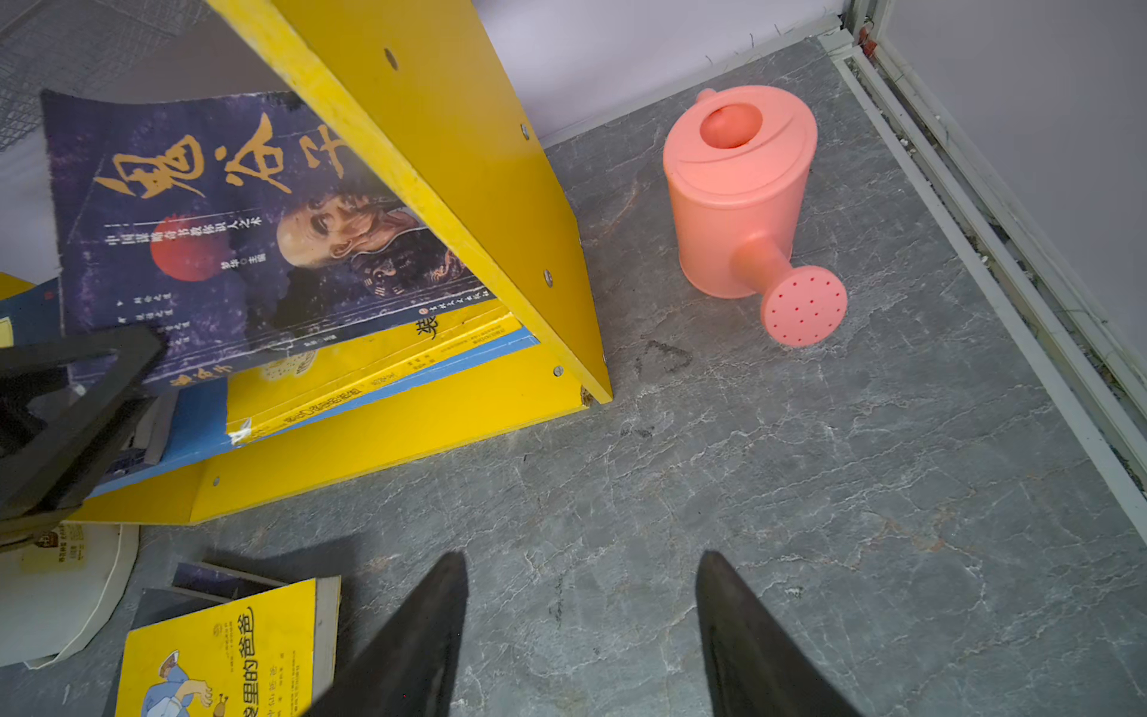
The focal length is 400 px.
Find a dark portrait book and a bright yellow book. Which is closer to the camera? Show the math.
Dark portrait book: at (233, 235), depth: about 21.8 cm
Bright yellow book: at (241, 658), depth: about 32.5 cm
Depths: 21.8 < 32.5
Answer: dark portrait book
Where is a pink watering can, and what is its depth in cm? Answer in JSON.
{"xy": [747, 187], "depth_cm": 25.0}
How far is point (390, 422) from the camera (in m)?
0.410
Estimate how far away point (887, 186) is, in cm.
34.3
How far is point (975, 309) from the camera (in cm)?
28.9
